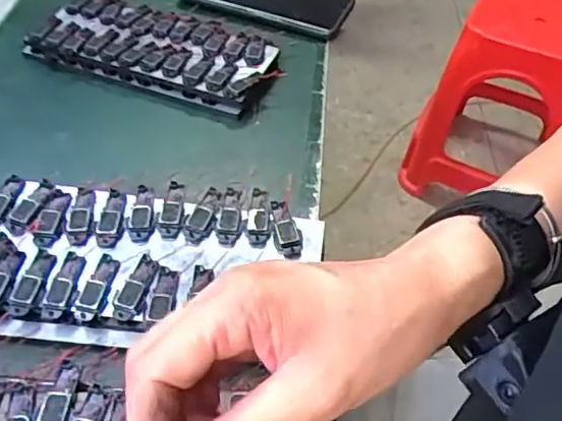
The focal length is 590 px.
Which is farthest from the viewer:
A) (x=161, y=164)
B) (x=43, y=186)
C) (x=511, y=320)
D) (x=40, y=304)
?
(x=161, y=164)

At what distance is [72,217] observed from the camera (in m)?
0.35

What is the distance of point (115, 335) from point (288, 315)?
15.3 cm

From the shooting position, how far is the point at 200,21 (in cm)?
51.2

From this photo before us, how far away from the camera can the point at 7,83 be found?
0.48 meters

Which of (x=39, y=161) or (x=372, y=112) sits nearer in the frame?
(x=39, y=161)

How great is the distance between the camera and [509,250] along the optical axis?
0.837 feet

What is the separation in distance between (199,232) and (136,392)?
0.520 ft

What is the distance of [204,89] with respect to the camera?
458 mm

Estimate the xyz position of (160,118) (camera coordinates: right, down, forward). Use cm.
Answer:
(-9.5, -7.3, 46.4)

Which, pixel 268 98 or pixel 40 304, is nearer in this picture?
pixel 40 304

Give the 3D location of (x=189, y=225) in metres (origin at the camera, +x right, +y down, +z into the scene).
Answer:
(-0.055, 0.009, 0.353)

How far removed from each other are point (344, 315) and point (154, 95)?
318 mm

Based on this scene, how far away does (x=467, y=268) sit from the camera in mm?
237

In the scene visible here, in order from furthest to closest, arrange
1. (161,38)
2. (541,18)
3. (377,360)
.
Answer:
(541,18)
(161,38)
(377,360)

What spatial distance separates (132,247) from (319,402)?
180mm

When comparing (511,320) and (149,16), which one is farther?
(149,16)

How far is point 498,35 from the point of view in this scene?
3.706 ft

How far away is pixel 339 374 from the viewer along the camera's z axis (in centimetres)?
20.7

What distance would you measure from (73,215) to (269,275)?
7.15 inches

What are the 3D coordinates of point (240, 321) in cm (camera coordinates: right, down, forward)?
(-1.4, 3.9, 20.7)

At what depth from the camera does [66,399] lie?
0.934 feet

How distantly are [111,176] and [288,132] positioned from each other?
0.14 meters
